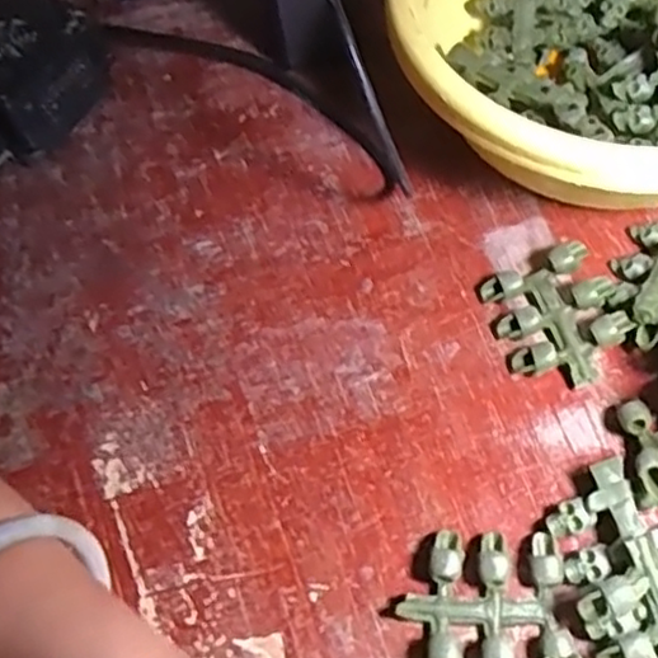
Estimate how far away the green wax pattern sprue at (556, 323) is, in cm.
36.7
